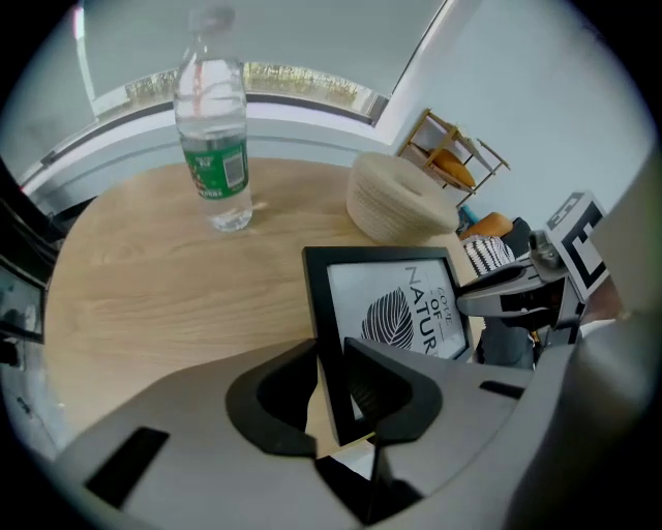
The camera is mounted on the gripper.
Which is closer to where the photo was taken from, pixel column 266, row 296 or pixel column 412, row 235? Tell me briefly.
Answer:
Pixel column 266, row 296 is in front.
How much more distant than pixel column 454, row 302 is pixel column 431, row 166? Tell me briefly.
Answer:
Just about 58.0 centimetres.
Let me know the depth of pixel column 410, row 136. Tell me briefly.
Answer:
Roughly 82.0 centimetres.
Guess how far pixel column 380, row 305 is from the lens. Tell me briefly.
Answer:
Pixel column 380, row 305 sits about 13.0 centimetres away.
How far do you reckon pixel column 266, row 296 is from pixel column 416, row 209? Tell me briefly.
Answer:
Looks like 23.8 centimetres.
Estimate how far from the lens pixel column 416, row 209 is. Tell me briefly.
Answer:
It's 20.8 centimetres away.
Tell me how far it is between pixel column 410, row 136 and pixel column 431, row 166. Tell me briefly.
Answer:
roughly 30.0 centimetres
